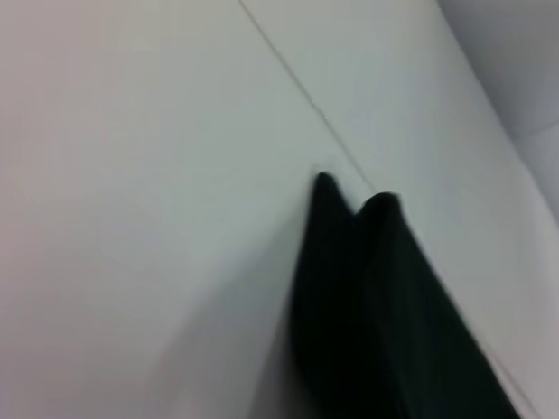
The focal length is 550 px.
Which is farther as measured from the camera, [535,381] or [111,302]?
[535,381]

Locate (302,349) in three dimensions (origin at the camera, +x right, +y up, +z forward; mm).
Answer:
(11, -63, 249)

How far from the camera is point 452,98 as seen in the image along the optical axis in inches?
26.83

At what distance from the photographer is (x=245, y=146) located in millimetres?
268

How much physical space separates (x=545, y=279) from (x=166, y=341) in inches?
27.67

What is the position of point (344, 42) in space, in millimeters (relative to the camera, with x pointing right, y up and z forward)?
(50, 129, 430)

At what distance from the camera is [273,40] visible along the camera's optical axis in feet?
1.092

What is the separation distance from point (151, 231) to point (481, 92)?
2.620 feet

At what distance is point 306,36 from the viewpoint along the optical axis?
0.374m

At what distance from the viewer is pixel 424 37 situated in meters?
0.673

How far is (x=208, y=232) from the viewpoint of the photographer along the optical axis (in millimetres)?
223

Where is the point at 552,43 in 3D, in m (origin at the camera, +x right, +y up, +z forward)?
(0.407, 0.248, 0.839)

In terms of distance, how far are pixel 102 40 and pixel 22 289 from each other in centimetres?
10.7

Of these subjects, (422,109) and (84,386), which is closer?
(84,386)

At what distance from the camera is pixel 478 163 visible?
2.219 ft

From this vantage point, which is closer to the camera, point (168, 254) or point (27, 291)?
point (27, 291)

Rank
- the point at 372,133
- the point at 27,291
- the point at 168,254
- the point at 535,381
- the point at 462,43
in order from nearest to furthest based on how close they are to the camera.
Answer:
the point at 27,291 < the point at 168,254 < the point at 372,133 < the point at 535,381 < the point at 462,43

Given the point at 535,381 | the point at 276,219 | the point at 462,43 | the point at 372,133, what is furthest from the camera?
the point at 462,43

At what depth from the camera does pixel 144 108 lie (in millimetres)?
219

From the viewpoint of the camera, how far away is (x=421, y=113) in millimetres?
542

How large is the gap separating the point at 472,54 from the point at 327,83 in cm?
58.2

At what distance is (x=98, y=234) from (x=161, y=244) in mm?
27

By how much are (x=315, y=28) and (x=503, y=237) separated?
380 millimetres
